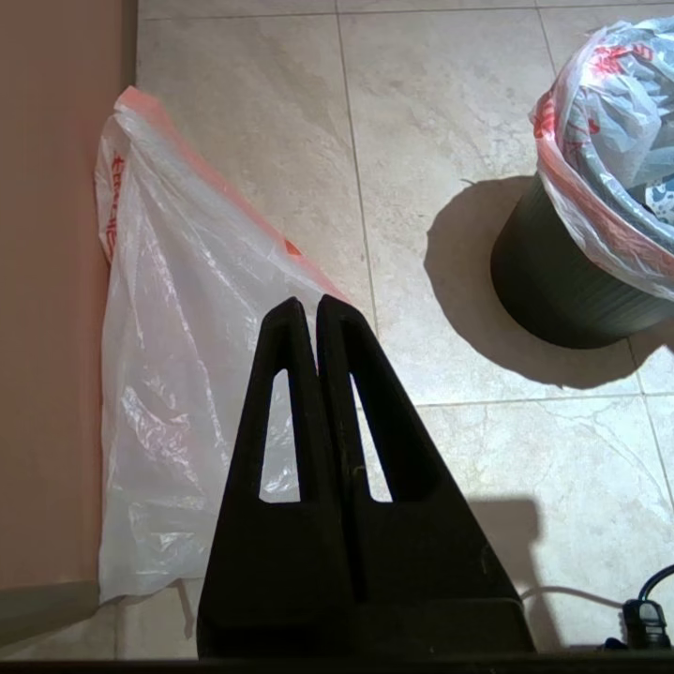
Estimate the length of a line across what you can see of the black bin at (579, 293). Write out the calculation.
Physical size: about 17.9 cm
Edges: (502, 228), (629, 336)
Apparent size = sqrt((629 - 502)^2 + (336 - 228)^2) = 167 px
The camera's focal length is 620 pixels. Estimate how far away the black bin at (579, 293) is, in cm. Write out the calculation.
Depth = focal length * physical size / apparent size = 620 * 17.9 / 167 = 66.5 cm
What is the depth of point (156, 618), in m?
0.637
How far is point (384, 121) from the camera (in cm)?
83.6
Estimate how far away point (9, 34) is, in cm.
38.1
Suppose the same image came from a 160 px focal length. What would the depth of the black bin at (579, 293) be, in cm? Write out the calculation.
Depth = focal length * physical size / apparent size = 160 * 17.9 / 167 = 17.1 cm
